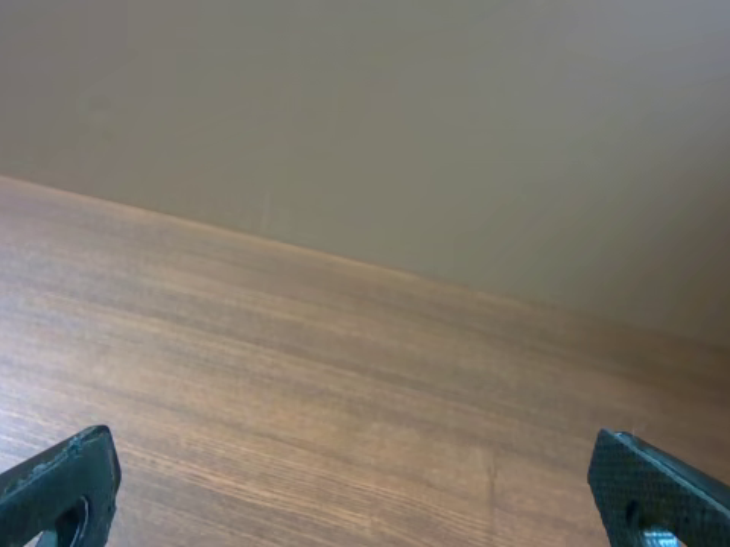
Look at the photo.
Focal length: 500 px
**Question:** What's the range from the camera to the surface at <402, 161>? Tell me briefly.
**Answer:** 0.564 meters.

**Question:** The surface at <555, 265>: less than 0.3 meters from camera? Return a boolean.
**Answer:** False

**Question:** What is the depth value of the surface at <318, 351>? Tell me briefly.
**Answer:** Estimated at 0.442 meters.

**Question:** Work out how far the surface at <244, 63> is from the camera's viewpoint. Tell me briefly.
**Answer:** Estimated at 0.549 meters.

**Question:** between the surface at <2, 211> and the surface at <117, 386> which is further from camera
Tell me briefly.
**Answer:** Looks like the surface at <2, 211>.

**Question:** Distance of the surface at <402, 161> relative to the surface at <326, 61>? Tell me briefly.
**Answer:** They're about 0.136 meters apart.

